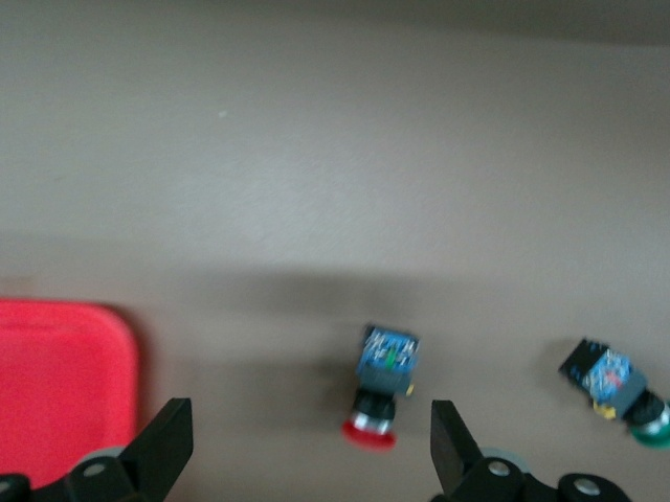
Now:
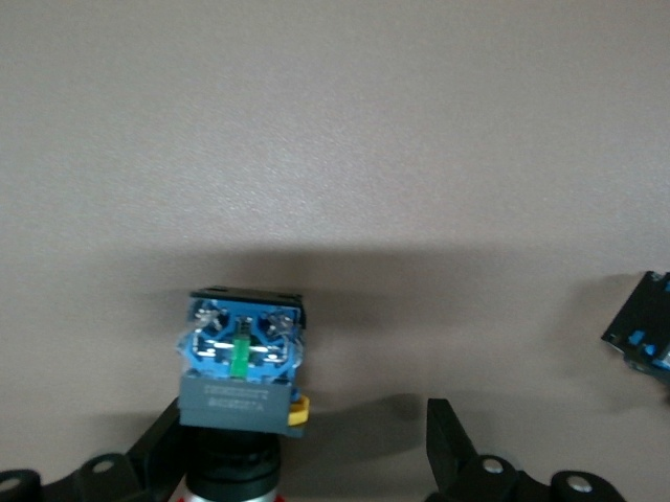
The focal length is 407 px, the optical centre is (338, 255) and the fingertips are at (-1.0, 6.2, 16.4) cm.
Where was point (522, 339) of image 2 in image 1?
[518, 366]
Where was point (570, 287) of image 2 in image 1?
[544, 342]
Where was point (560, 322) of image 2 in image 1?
[537, 359]
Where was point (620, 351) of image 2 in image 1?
[566, 378]
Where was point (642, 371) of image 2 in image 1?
[576, 389]
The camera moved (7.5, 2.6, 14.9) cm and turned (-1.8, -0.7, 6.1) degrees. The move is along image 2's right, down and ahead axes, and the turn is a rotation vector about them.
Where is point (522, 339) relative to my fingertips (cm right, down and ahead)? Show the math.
In image 1: (518, 366)
Lens distortion: small, but the shift is too small to rely on once the turn is undone
Estimated depth ≈ 14.9 cm
Right of the camera = (x − centre x) × depth / focal length = (522 − 338) × 14.9 / 407 = 6.7 cm
Down from the camera = (y − centre y) × depth / focal length = (339 − 255) × 14.9 / 407 = 3.1 cm
From the fingertips = (right, down, depth) − fingertips = (6.7, 3.1, 14.9) − (-1.0, 6.2, 16.4) = (7.7, -3.1, -1.5) cm
Between the fingers? no
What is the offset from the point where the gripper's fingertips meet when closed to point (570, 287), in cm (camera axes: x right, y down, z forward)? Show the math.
In image 1: (544, 342)
Lens distortion: small
Corrected for the turn = (544, 342) rotated by (1.8, 0.7, -6.1) degrees = (557, 307)
Parallax in y = 307 − 287 = 20 px
Pixels from centre = 307 − 255 = 52 px
Depth = (focal length × move down − pixels from centre × move ahead) / parallax = (407 × 2.6 − 52 × 14.9) / 20 = (1058.2 − 774.8) / 20 = 283.4 / 20 = 14.2 cm
Right of the camera = (x − centre x) × depth / focal length = (570 − 338) × 14.2 / 407 = 8.1 cm
Down from the camera = (y − centre y) × depth / focal length = (287 − 255) × 14.2 / 407 = 1.1 cm
From the fingertips = (right, down, depth) − fingertips = (8.1, 1.1, 14.2) − (-1.0, 6.2, 16.4) = (9.1, -5.1, -2.2) cm
Between the fingers? no
